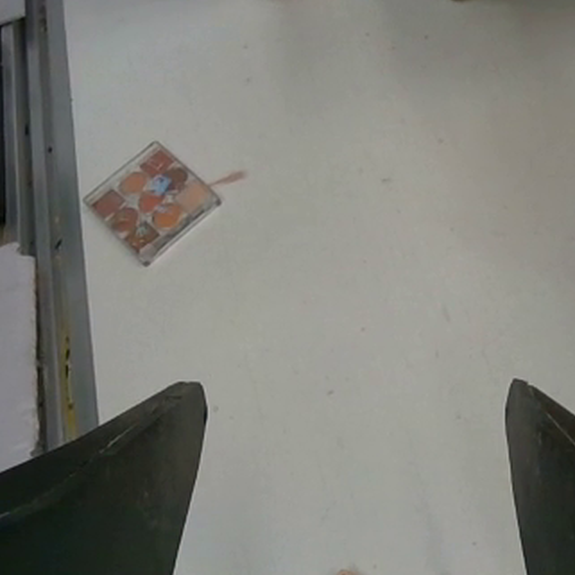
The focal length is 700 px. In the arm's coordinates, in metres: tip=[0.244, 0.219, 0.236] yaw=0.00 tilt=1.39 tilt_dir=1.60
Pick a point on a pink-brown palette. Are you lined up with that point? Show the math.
Pink-brown palette: pixel (154, 197)
Spot straight below the gripper: (428, 572)
Error right in the picture ≈ -0.175 m
Error up in the picture ≈ 0.236 m
Picture right, in the arm's axes = (cos(yaw), sin(yaw)) = (cos(0.00), sin(0.00)) = (1.000, 0.000)
Picture up, in the arm's axes = (-sin(yaw), cos(yaw)) = (0.000, 1.000)
Move = error right × picture right + error up × picture up = -0.175 × (1.000, 0.000) + 0.236 × (0.000, 1.000) = (-0.175, 0.236) m
New position = tip + move = (0.244, 0.219) + (-0.175, 0.236) = (0.069, 0.455) m
Distance to move = √((-0.175)² + 0.236²) = 0.294 m
Lined up (within 0.02 m)? 0.294 ≥ 0.02, so no
